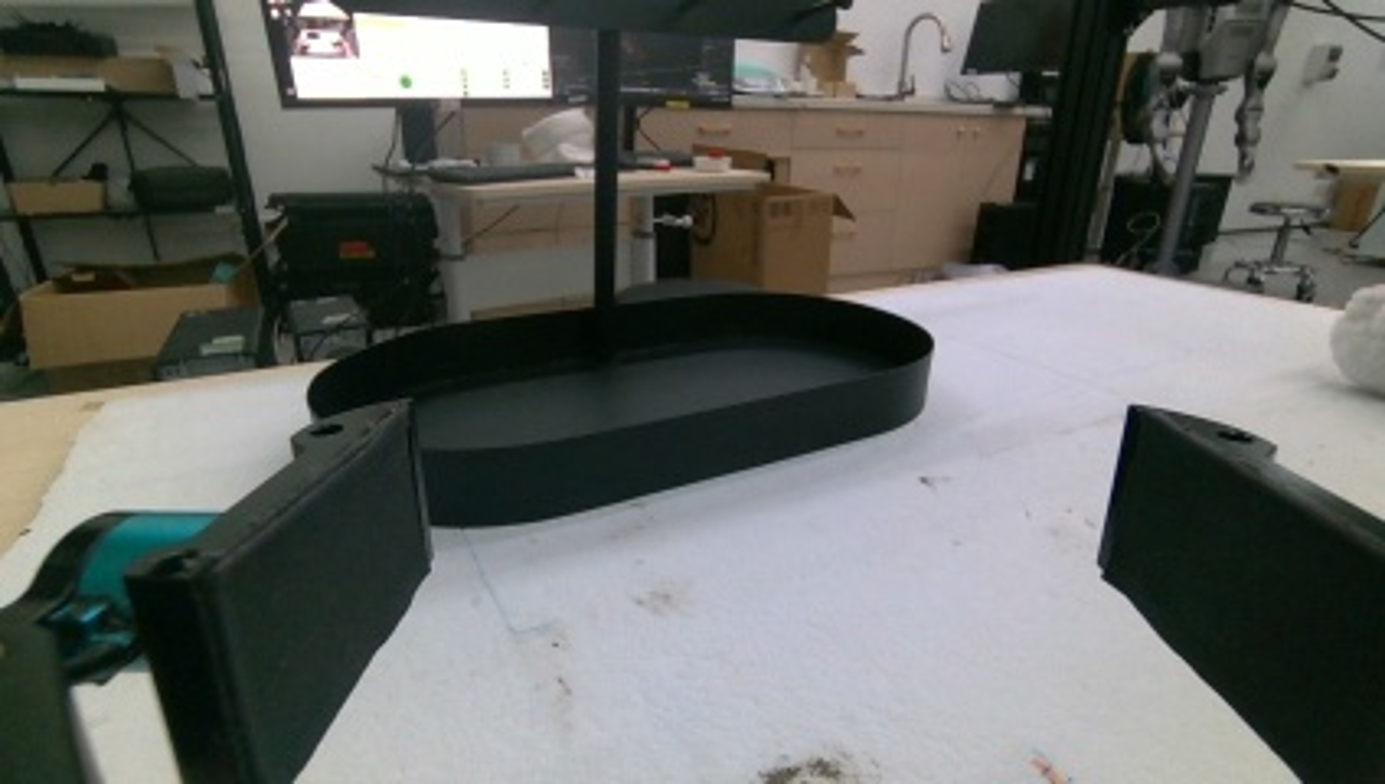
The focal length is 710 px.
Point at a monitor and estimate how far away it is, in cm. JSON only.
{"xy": [491, 57], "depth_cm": 162.0}
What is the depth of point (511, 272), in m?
1.964
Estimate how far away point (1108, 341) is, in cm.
46.7
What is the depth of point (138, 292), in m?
2.018
